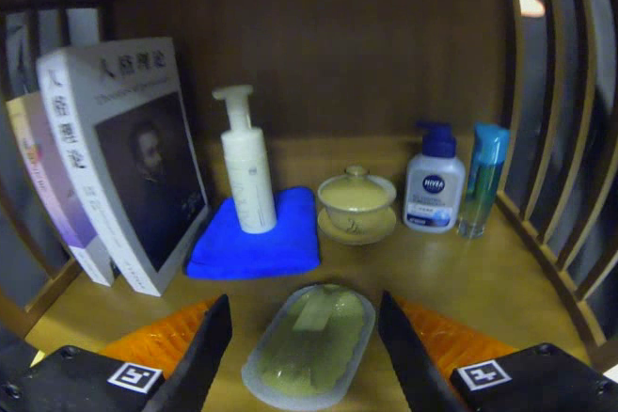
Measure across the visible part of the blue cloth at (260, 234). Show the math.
Actual size: about 12.4 cm
Edges: (198, 240), (315, 229)
Size in pixels = sqrt((315 - 198)^2 + (240 - 229)^2) = 118 px
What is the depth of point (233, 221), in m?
0.345
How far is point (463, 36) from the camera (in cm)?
29.1
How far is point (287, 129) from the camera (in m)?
0.379
